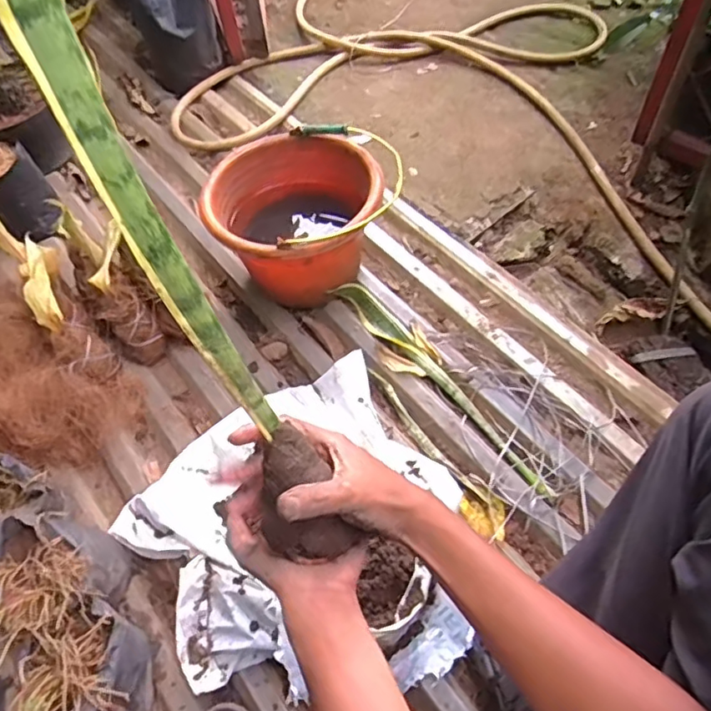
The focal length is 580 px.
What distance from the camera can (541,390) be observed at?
88.0cm

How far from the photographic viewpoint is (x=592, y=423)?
2.783ft

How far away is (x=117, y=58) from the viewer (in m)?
1.50

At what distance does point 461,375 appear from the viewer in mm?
909

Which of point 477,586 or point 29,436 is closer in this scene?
point 477,586

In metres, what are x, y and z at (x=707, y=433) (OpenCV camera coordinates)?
(0.243, 0.054, 0.401)

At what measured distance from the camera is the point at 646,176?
1.17 m

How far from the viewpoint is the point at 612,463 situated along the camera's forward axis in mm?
816

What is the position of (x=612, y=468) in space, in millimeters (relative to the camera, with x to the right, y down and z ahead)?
(359, 158, 814)

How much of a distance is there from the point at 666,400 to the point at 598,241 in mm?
339

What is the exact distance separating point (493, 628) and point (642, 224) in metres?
0.91

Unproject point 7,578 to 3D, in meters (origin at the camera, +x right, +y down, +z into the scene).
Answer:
(-0.418, 0.268, 0.699)

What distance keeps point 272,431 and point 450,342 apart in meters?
0.57

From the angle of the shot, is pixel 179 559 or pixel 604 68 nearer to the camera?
pixel 179 559

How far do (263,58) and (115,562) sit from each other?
1217 mm

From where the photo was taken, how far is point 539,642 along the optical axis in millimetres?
411

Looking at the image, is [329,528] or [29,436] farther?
[29,436]

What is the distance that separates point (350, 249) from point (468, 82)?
27.60 inches

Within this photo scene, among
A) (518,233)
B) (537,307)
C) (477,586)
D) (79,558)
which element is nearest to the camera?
(477,586)

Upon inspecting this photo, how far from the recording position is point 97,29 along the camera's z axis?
159.7cm

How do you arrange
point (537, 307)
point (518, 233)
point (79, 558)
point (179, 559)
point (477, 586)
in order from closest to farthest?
point (477, 586) → point (79, 558) → point (179, 559) → point (537, 307) → point (518, 233)

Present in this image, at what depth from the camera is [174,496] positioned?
0.78m

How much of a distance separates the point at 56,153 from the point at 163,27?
1.174 feet
